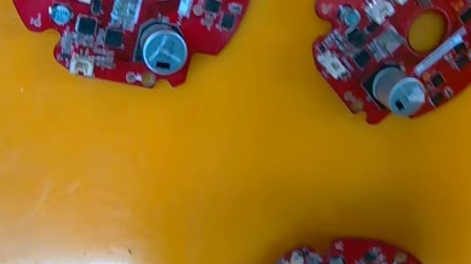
Operator: Is the capacitor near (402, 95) too wide to fit between gripper fingers opened all the way to 40mm?
Robot: no
Operator: Right or left? Which way must the capacitor be moved for it to appear horizontally centred in the photo?
Robot: left
